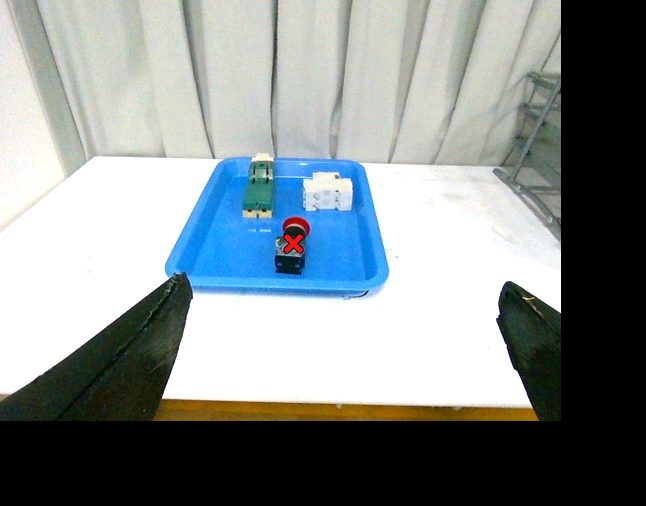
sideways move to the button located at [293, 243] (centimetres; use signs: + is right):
-2
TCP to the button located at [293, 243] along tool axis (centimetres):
31
